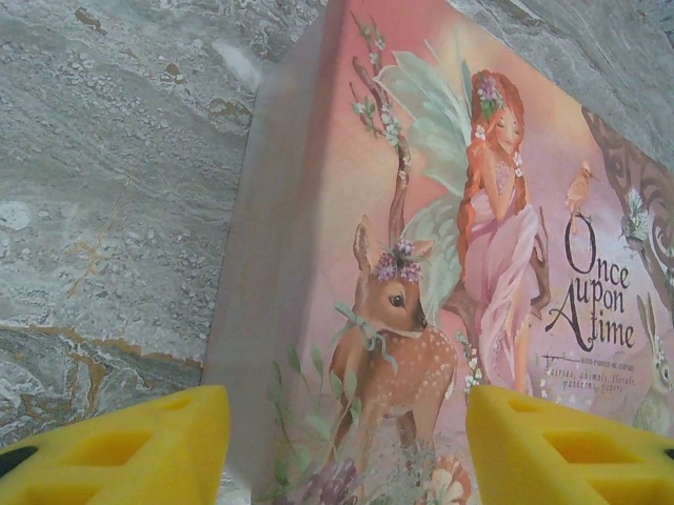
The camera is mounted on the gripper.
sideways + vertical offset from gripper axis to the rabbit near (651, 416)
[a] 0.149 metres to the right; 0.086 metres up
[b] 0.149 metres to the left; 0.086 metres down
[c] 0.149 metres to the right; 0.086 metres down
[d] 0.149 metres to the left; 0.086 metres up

[c]

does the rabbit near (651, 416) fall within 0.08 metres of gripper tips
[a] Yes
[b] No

[b]

